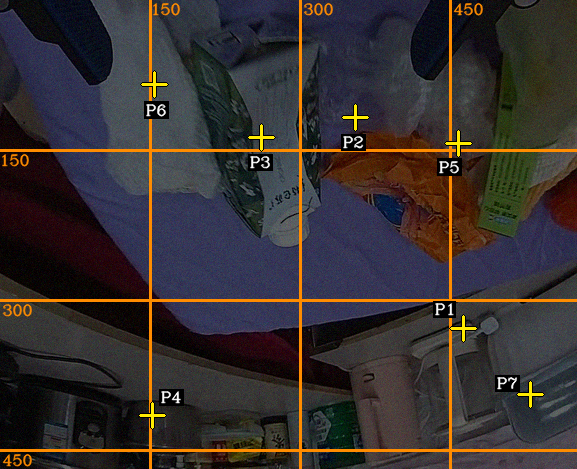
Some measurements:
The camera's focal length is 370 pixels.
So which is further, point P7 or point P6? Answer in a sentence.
Between point P7 and point P6, the object deeper in the scene is point P7.
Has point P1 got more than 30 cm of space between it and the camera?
yes
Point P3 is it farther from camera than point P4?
no
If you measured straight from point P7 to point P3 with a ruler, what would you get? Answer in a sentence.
A straight line from point P7 to point P3 would be 73.8 cm long.
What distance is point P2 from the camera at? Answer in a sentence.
The range from the camera to point P2 is 22.1 cm.
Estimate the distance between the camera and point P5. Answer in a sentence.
Point P5 has a depth from the camera of 17.8 cm.
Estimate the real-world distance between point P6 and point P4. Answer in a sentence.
The distance separating point P6 and point P4 is roughly 75.4 cm.
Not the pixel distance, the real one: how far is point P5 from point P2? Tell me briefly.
From point P5 to point P2 it is 7.0 cm.
